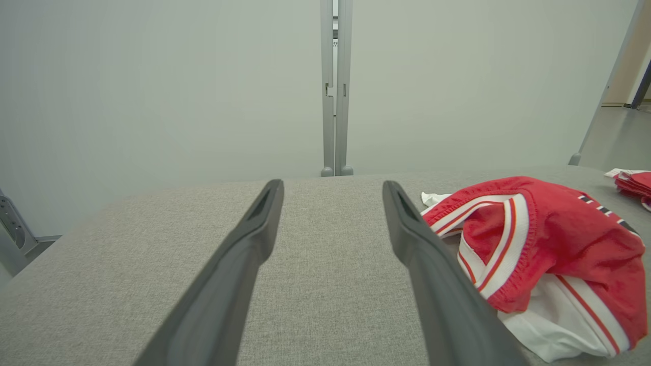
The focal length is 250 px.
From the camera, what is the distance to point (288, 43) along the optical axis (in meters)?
0.65

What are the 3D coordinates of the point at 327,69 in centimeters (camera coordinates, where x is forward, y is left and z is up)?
(69.5, -0.8, 29.7)

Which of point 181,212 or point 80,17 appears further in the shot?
point 80,17

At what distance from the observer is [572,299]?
192 millimetres

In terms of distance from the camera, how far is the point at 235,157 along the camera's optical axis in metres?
0.77

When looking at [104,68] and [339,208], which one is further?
[104,68]

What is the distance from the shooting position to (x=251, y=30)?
62.9 cm

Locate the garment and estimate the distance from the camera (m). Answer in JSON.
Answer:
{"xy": [549, 254], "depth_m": 0.201}

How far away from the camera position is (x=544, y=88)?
803 millimetres

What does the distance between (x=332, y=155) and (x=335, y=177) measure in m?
0.33

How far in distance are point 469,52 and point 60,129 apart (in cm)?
119.7

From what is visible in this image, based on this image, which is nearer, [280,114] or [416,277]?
[416,277]

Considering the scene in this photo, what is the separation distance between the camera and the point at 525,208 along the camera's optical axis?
0.21 meters

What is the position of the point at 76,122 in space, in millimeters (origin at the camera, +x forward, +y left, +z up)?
(663, 695, 147)

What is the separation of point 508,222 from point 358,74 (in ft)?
1.97

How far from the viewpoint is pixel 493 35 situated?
707 mm

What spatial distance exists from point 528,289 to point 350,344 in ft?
0.50

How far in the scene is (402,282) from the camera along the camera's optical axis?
0.26m
